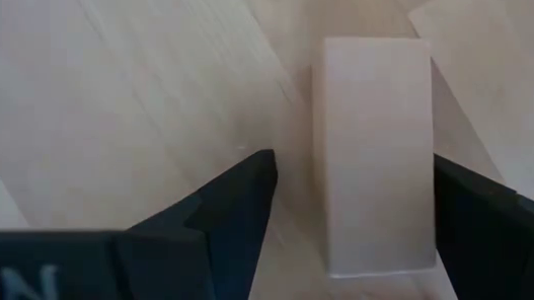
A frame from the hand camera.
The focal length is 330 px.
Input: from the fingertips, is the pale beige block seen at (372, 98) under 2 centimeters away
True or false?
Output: false
